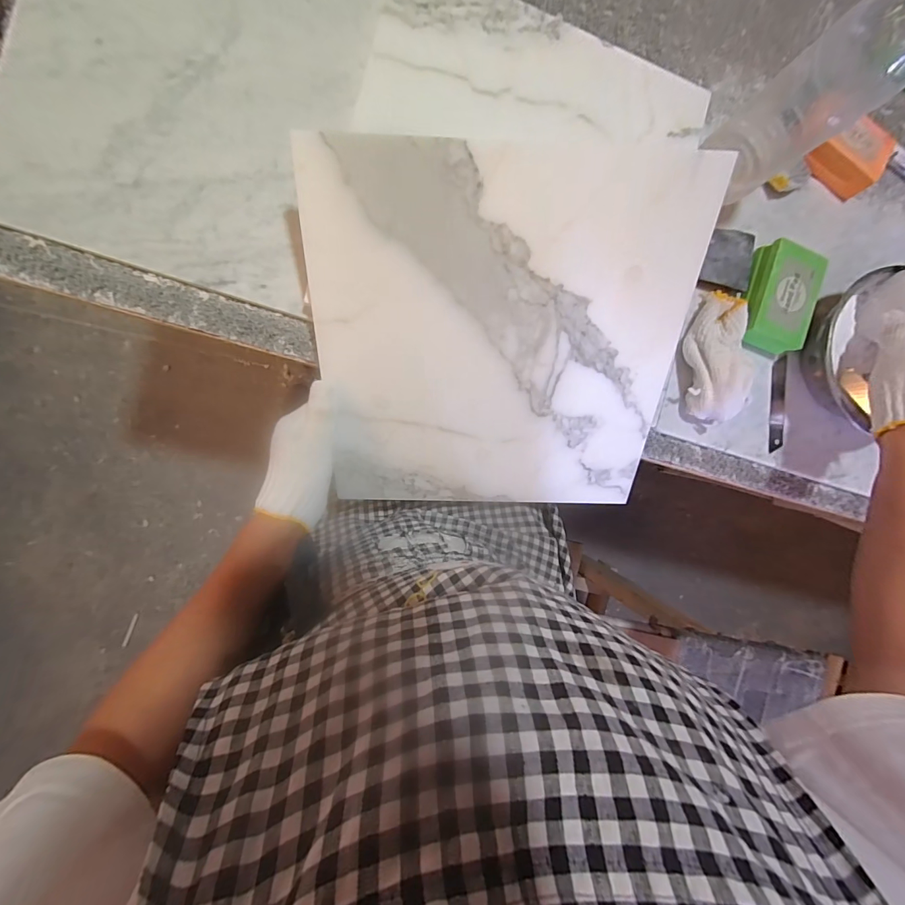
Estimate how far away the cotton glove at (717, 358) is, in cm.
39.6
